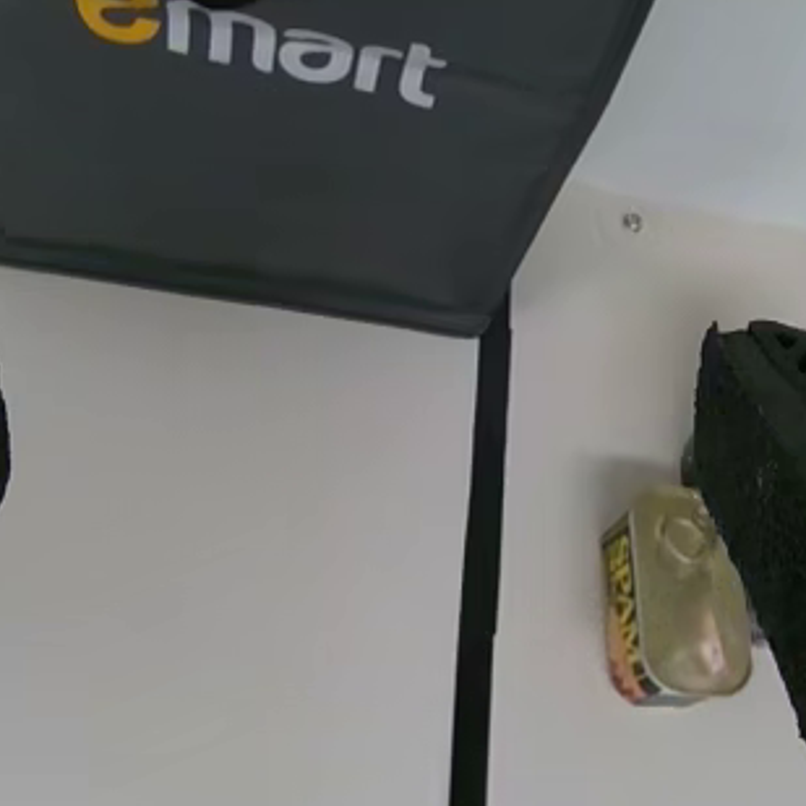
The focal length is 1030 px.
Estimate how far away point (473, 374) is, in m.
0.59
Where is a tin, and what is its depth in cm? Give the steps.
Position in the image: (679, 598)
Edges: (670, 485), (684, 704)
Size in pixels = sqrt((684 - 670)^2 + (704 - 485)^2) = 219 px
Physical size: about 10.4 cm
Depth = focal length * physical size / size in pixels = 1030 * 10.4 / 219 = 48.9 cm
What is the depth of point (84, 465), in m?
0.52
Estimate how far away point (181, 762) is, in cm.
45.5
